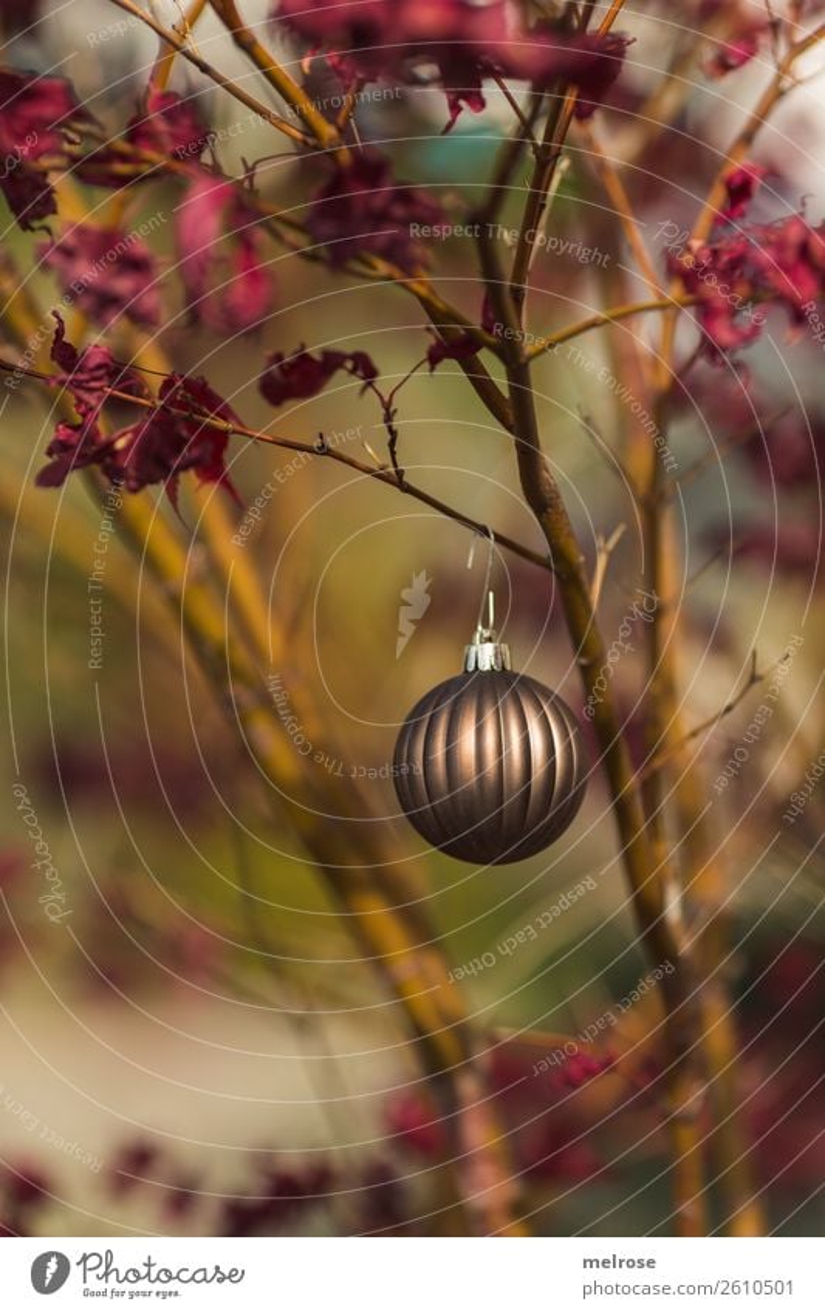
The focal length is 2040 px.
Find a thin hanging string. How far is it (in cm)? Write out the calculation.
Pixel: (488, 580)
Edges: (485, 526), (488, 631)
Apparent size = sqrt((488 - 485)^2 + (631 - 526)^2) = 105 px
True size: about 3.4 cm
Distance = focal length * true size / apparent size = 2040 * 3.4 / 105 = 66.1 cm
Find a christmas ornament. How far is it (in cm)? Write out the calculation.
Pixel: (489, 760)
Edges: (489, 596), (492, 865)
Apparent size = sqrt((492 - 489)^2 + (865 - 596)^2) = 269 px
True size: about 8.2 cm
Distance = focal length * true size / apparent size = 2040 * 8.2 / 269 = 62.2 cm
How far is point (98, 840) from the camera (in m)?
0.941
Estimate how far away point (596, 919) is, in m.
0.922
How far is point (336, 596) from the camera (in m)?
0.954
